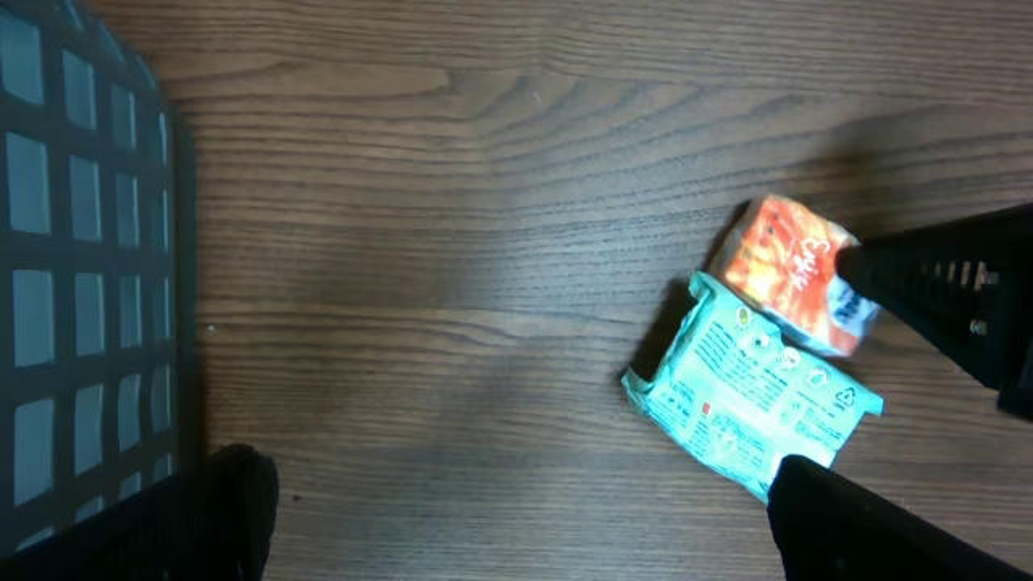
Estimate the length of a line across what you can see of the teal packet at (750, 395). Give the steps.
Actual size: about 6.8 cm
Edge pixels: (703, 462), (785, 346)
Apparent size = sqrt((785 - 703)^2 + (462 - 346)^2) = 142 px
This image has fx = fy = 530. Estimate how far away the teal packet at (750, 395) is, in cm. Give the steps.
Distance from the camera = focal length * actual size / apparent size = 530 * 6.8 / 142 = 25.4 cm
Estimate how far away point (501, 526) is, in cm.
26.8
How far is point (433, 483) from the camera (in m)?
0.266
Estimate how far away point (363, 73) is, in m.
0.264
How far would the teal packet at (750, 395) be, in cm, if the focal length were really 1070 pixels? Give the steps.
Distance from the camera = focal length * actual size / apparent size = 1070 * 6.8 / 142 = 51.2 cm
